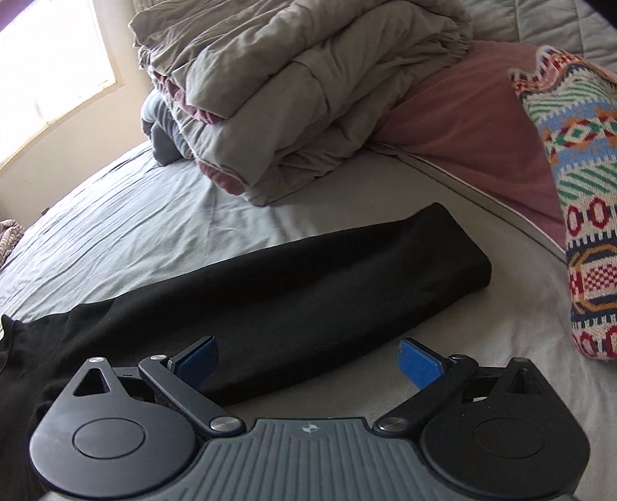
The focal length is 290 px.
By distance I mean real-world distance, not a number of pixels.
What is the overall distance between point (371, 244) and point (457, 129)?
0.187m

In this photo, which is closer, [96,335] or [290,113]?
[96,335]

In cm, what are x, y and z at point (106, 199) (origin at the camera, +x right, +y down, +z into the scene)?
(-55.5, -19.4, 60.7)

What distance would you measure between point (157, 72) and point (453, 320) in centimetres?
69.2

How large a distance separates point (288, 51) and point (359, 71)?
0.304 feet

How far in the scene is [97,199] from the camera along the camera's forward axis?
0.657 metres

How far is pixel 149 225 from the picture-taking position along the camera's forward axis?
40.3 centimetres

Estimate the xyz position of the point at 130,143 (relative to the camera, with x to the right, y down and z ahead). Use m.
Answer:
(-1.477, -1.040, 1.812)

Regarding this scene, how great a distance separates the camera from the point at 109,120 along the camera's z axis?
1602 mm

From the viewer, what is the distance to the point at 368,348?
18.2 centimetres

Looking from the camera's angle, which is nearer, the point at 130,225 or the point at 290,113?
the point at 290,113

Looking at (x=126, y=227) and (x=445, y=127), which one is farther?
(x=126, y=227)

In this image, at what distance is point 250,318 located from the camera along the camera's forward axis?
0.223 meters

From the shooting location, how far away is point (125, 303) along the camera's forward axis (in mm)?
250

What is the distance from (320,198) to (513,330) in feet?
0.839

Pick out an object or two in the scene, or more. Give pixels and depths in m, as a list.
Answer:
- pink blanket (462, 127): 0.266 m

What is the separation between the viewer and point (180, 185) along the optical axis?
48.4cm

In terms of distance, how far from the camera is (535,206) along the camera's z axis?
0.207 metres
